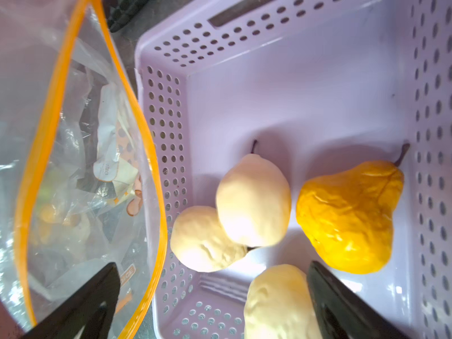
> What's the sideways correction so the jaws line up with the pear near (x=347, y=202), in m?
Best guess: 0.11 meters to the right.
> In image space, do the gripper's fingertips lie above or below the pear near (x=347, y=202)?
The gripper's fingertips appear below the pear near (x=347, y=202) in the picture.
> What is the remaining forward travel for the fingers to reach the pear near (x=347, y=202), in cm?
6 centimeters forward.
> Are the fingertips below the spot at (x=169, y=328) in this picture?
No.
